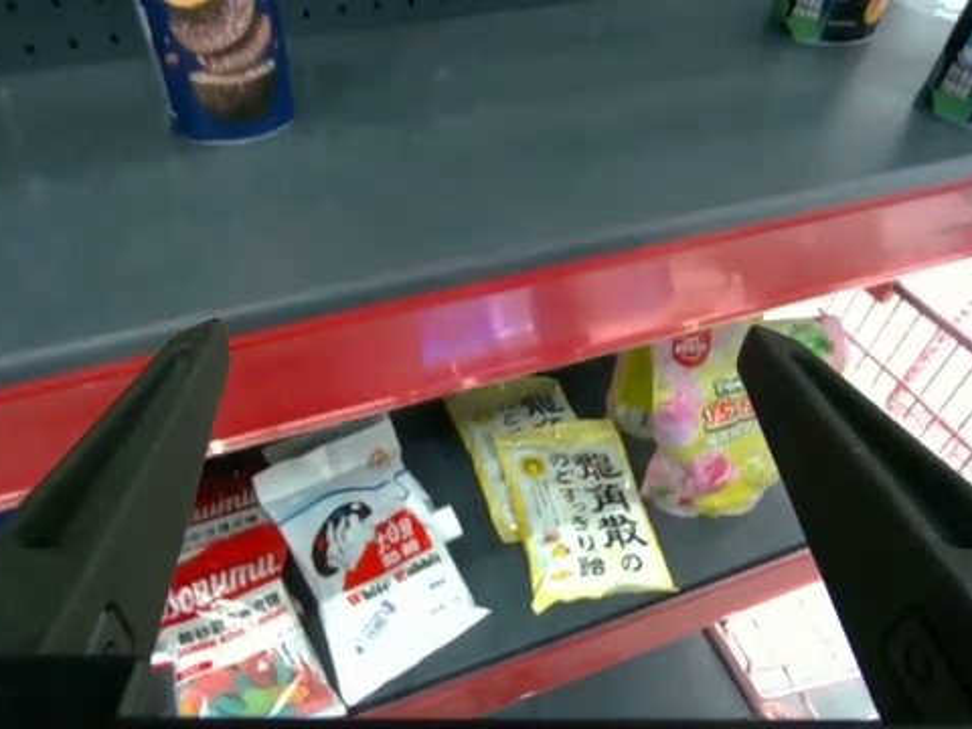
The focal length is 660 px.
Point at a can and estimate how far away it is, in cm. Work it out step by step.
Location: (217, 41)
Edges: (161, 75), (285, 56)
Apparent size = sqrt((285 - 161)**2 + (75 - 56)**2) = 125 px
True size ~ 6.2 cm
Distance from the camera = focal length * true size / apparent size = 660 * 6.2 / 125 = 32.7 cm
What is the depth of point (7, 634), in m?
0.066
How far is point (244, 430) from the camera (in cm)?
23.7
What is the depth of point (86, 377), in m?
0.218
